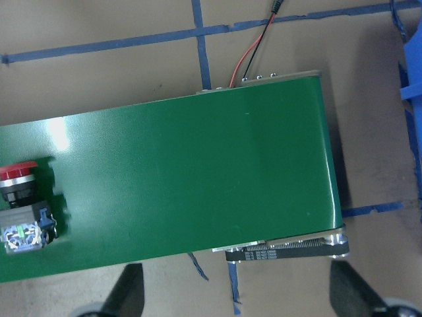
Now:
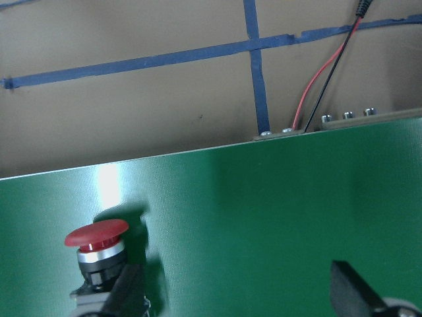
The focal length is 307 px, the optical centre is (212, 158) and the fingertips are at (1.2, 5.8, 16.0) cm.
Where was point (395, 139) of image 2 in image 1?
[288, 93]
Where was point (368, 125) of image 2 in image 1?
[270, 83]
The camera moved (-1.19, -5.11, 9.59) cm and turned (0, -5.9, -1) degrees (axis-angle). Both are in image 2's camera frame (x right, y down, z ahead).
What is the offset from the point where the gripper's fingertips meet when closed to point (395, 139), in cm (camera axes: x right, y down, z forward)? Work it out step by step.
Match in image 1: (288, 93)
Lens distortion: small
Corrected for the turn = (288, 93) rotated by (0, 5.9, 1) degrees = (324, 93)
Disparity in x = 324 - 395 = -71 px
Pixels from centre = 324 - 212 = 112 px
Depth = (focal length * move right - pixels from centre * move ahead) / disparity = (307 * (-1.19) - 112 * 9.59) / (-71) = (-365.33 - 1074.08) / (-71) = -1439.41 / (-71) = 20.3 cm
Right of the camera = (x - centre x) * depth / focal length = (395 - 212) * 20.3 / 307 = 12.1 cm
Down from the camera = (y - centre y) * depth / focal length = (139 - 158) * 20.3 / 307 = -1.3 cm
From the fingertips = (right, down, depth) - fingertips = (12.1, -1.3, 20.3) - (1.2, 5.8, 16.0) = (10.9, -7.1, 4.3) cm
Between the fingers? no
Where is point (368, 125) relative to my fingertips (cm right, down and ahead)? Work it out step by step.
Match in image 1: (270, 83)
Lens distortion: small
Corrected for the turn = (270, 83) rotated by (0, 5.9, 1) degrees = (305, 82)
Disparity in x = 305 - 368 = -63 px
Pixels from centre = 305 - 212 = 93 px
Depth = (focal length * move right - pixels from centre * move ahead) / disparity = (307 * (-1.19) - 93 * 9.59) / (-63) = (-365.33 - 891.87) / (-63) = -1257.2 / (-63) = 20.0 cm
Right of the camera = (x - centre x) * depth / focal length = (368 - 212) * 20.0 / 307 = 10.2 cm
Down from the camera = (y - centre y) * depth / focal length = (125 - 158) * 20.0 / 307 = -2.1 cm
From the fingertips = (right, down, depth) - fingertips = (10.2, -2.1, 20.0) - (1.2, 5.8, 16.0) = (9.0, -7.9, 4.0) cm
Between the fingers? no
